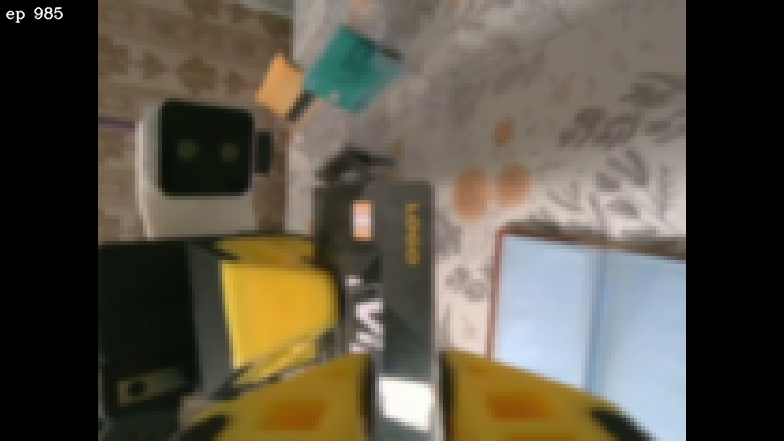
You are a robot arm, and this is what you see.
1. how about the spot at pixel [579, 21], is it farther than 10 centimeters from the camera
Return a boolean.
true
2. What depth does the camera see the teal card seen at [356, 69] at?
It's about 30.3 centimeters away.
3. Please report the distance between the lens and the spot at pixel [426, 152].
Close to 34.5 centimeters.
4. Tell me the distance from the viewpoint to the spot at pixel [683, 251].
It's roughly 17.1 centimeters from the lens.
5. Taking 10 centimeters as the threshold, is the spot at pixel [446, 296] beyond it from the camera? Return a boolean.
true
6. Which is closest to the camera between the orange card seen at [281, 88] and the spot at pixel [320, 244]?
That would be the spot at pixel [320, 244].
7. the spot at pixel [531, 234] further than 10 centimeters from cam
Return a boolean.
true
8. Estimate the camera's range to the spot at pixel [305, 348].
13.7 centimeters, roughly.
